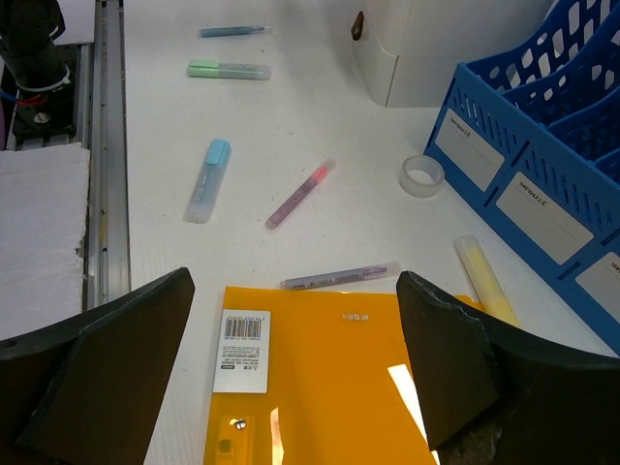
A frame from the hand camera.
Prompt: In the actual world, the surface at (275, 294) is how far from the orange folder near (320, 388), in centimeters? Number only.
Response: 9.5

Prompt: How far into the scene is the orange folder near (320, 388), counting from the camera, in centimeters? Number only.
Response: 31.1

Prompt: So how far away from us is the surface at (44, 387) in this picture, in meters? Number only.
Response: 0.068

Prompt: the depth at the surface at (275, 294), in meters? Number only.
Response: 0.358

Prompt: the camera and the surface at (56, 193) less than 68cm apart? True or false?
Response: True.

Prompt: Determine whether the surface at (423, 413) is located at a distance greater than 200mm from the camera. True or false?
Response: False.

